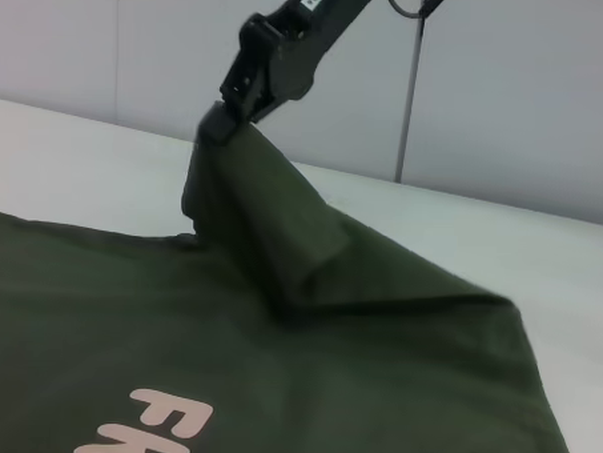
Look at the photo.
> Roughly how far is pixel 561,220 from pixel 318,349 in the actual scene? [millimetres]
Just about 384 millimetres.
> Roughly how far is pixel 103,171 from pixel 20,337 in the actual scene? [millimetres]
Just about 346 millimetres.
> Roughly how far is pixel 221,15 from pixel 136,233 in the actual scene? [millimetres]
Just about 330 millimetres.
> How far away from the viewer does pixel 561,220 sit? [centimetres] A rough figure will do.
I'd estimate 77 centimetres.
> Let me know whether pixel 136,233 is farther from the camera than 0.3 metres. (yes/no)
Yes.
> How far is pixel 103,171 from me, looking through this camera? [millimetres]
Pixel 103,171 sits about 786 millimetres away.
